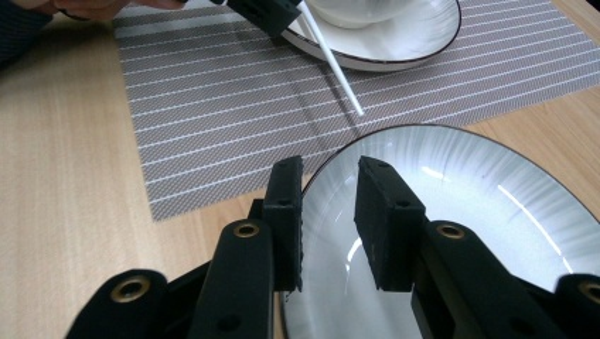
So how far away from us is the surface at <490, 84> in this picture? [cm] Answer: The depth is 26.7 cm.
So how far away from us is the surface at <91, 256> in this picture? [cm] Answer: Maybe 15.8 cm.
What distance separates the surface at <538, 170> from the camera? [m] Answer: Depth: 0.176 m.
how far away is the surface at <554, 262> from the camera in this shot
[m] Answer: Roughly 0.171 m.
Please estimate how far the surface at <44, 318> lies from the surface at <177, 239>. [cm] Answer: Estimated: 6.6 cm.
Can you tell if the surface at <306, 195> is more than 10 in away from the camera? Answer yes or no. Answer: No.
